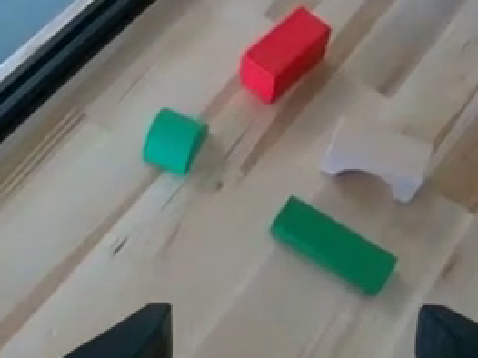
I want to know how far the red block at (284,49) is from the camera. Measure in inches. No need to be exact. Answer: Approx. 15 in.
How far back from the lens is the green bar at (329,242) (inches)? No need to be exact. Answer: Approx. 14 in.
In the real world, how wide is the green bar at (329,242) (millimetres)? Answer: Approx. 30 mm.
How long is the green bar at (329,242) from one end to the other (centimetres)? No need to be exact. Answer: Approx. 8 cm.
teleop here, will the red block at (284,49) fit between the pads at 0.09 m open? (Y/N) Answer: Y.
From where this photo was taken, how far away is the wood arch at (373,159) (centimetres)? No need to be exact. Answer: Approx. 36 cm.
